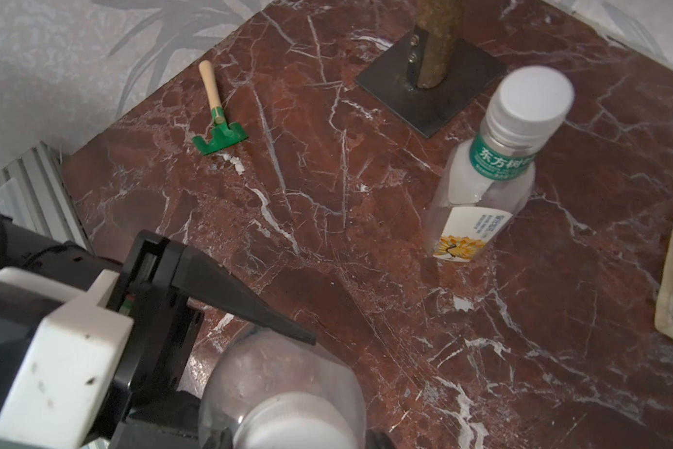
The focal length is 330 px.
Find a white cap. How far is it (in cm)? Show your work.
Location: (531, 100)
Edge pixels: (498, 88), (560, 125)
Size in the image = sqrt((560 - 498)^2 + (125 - 88)^2) = 72 px
True size ≈ 4.0 cm
Distance = focal length * true size / size in the image = 330 * 4.0 / 72 = 18.3 cm
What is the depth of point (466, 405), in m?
0.327
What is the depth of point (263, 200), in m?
0.450
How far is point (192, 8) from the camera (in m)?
0.569
